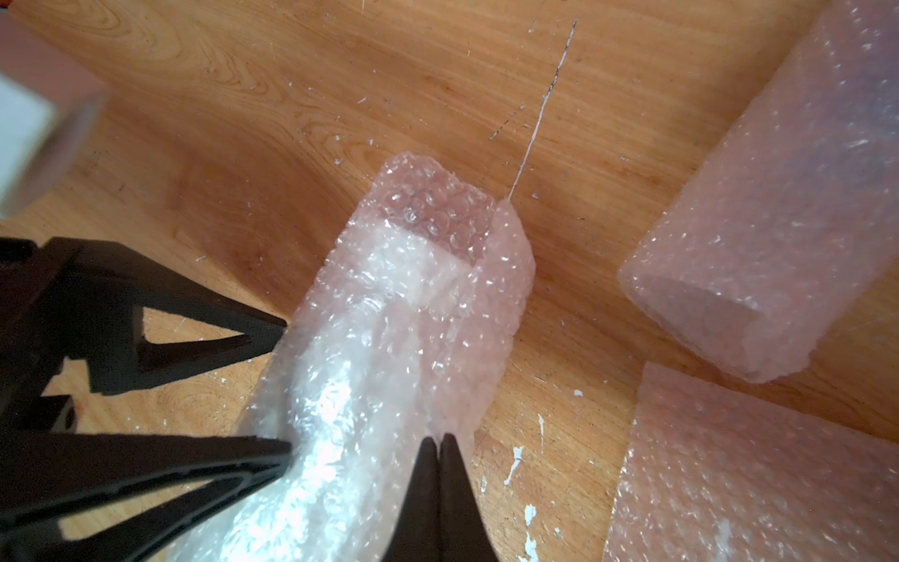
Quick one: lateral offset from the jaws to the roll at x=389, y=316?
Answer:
left: 0.9 inches
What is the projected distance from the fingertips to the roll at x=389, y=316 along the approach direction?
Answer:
about 2.1 inches
